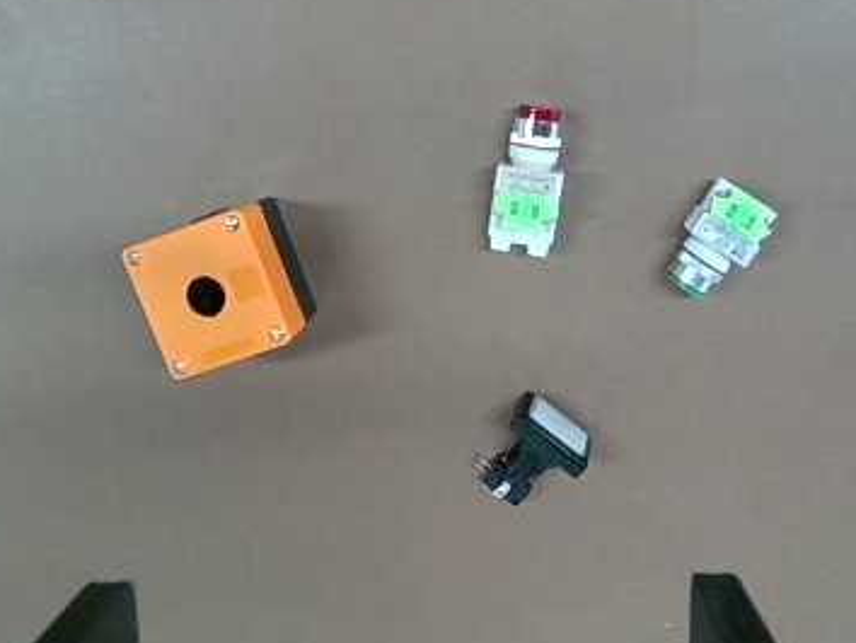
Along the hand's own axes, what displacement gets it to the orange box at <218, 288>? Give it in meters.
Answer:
left 0.133 meters; up 0.007 meters; forward 0.351 meters
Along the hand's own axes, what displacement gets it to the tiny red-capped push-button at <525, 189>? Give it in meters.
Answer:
right 0.035 meters; up 0.061 meters; forward 0.357 meters
